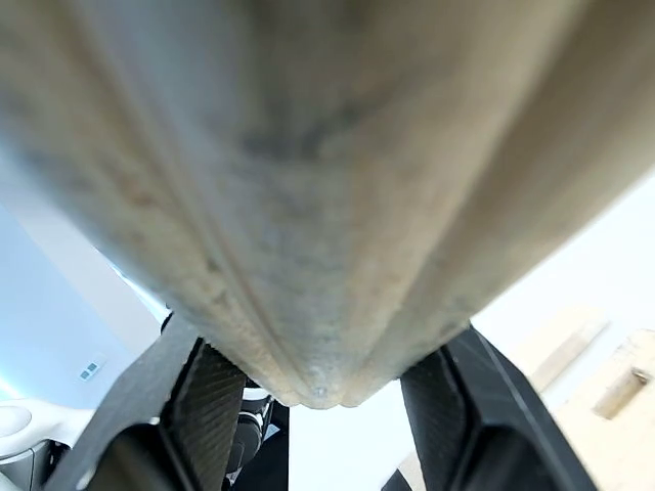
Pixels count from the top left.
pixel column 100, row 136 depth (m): 0.038
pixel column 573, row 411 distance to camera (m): 0.216
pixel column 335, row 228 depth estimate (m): 0.045
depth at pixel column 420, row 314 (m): 0.060
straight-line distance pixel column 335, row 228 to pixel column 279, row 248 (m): 0.009
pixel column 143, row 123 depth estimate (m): 0.037
